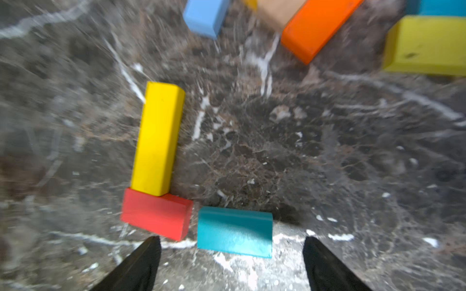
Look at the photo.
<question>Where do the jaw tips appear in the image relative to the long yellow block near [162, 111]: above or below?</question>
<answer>below</answer>
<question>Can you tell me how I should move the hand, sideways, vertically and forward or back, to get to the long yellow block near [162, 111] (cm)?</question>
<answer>5.9 centimetres left; 5.2 centimetres up; 7.6 centimetres forward</answer>
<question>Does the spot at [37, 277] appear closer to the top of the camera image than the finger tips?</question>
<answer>no</answer>
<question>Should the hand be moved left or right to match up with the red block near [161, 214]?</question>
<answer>left</answer>
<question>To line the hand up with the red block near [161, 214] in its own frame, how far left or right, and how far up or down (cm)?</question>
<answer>6.0 centimetres left; 2.2 centimetres down</answer>
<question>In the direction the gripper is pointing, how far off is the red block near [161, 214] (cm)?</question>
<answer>3.9 centimetres</answer>
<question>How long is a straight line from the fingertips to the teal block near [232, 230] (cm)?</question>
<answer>3.1 centimetres</answer>
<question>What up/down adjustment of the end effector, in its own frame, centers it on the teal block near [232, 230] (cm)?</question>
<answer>2.1 centimetres down</answer>
